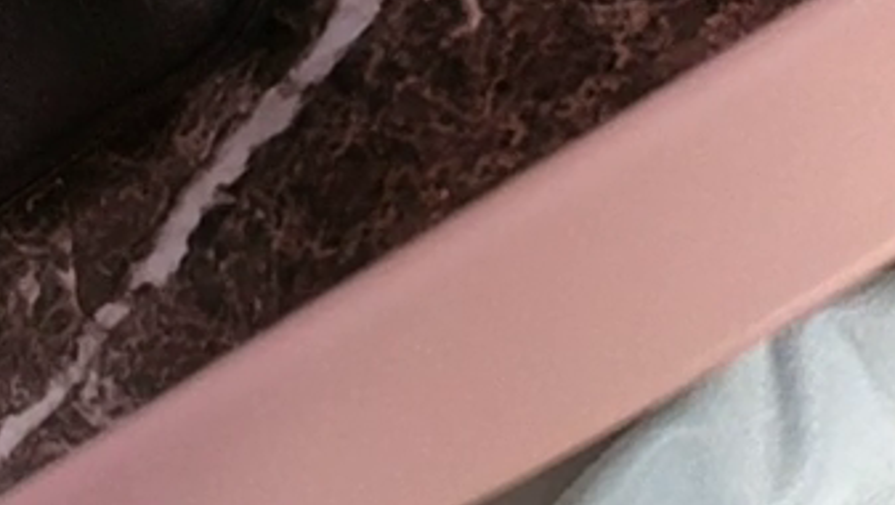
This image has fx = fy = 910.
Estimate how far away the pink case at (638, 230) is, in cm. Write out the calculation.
Actual span ≈ 1.4 cm
Edges: (584, 140), (718, 363)
Apparent span = √((718 - 584)² + (363 - 140)²) = 260 px
Distance from the camera = focal length · actual span / apparent span = 910 · 1.4 / 260 = 4.9 cm
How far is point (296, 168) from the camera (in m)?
0.131
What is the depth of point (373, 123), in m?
0.129
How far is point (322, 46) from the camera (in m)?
0.128
